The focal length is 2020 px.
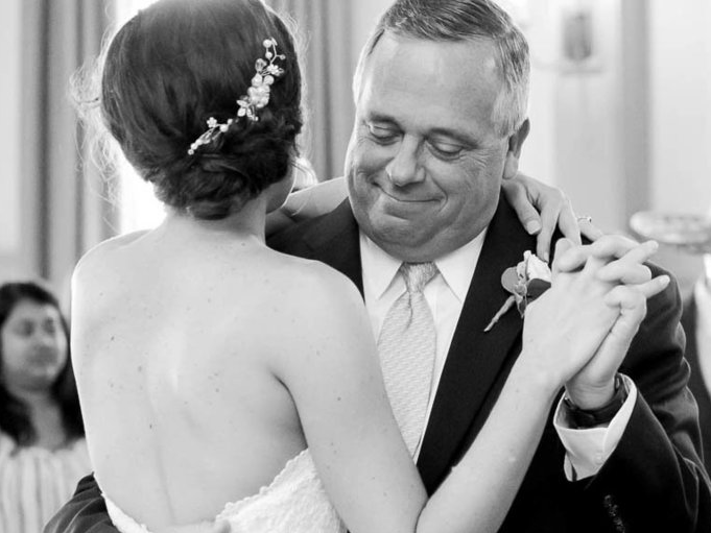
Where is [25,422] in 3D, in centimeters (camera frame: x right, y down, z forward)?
(-82, 39, 515)

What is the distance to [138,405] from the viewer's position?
6.36 feet

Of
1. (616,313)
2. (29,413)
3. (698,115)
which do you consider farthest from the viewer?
(698,115)

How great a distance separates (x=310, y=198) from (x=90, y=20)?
21.0 feet

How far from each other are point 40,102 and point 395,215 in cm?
674

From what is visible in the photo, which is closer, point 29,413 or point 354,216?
point 354,216

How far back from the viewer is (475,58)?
82.8 inches

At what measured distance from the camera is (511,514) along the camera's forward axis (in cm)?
220

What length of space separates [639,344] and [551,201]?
193mm

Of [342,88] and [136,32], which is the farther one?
[342,88]

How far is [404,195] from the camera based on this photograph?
84.3 inches

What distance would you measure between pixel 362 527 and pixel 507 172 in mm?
538

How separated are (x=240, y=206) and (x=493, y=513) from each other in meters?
0.39

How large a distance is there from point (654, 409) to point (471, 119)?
1.32 ft

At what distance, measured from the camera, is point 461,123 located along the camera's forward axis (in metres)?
2.09

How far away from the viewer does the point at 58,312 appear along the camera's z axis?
5198 mm

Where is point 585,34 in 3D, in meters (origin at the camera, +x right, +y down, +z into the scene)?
(0.84, -0.85, 7.38)

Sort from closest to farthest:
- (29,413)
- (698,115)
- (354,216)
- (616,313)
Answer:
(616,313)
(354,216)
(29,413)
(698,115)

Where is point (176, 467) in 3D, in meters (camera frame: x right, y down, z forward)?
(-0.17, 0.19, 1.94)

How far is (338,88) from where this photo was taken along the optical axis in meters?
8.10

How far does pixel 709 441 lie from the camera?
14.5ft

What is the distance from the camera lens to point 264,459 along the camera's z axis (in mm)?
1924

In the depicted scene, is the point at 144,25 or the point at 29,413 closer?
the point at 144,25
